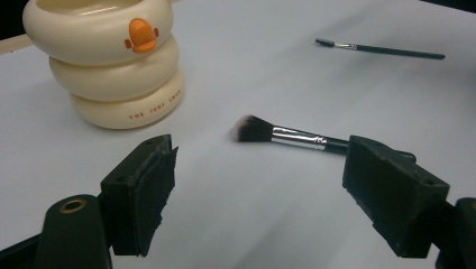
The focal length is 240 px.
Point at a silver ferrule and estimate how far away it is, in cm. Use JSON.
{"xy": [290, 137], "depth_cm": 21.6}
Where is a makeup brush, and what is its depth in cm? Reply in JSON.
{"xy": [253, 130], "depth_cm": 21.4}
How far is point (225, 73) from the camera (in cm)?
28.8
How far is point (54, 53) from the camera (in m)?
0.161
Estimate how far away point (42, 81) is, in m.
0.268
